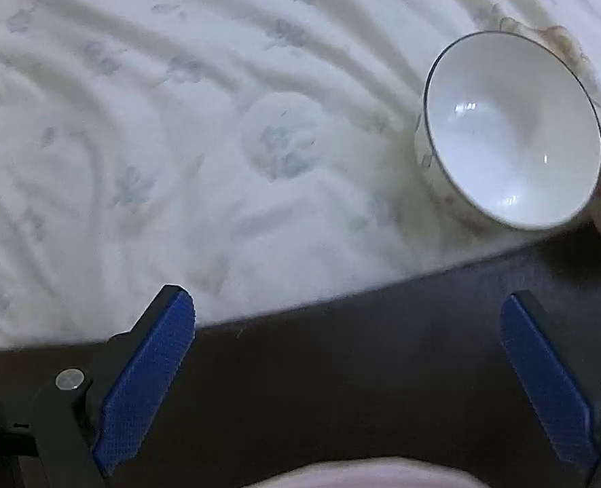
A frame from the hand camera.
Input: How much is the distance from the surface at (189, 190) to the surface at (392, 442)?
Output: about 177 millimeters
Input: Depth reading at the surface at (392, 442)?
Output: about 208 millimeters
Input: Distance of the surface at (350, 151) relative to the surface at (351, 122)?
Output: about 18 millimeters
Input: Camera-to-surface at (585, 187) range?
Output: about 189 millimeters
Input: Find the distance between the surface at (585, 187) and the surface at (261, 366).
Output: about 199 millimeters
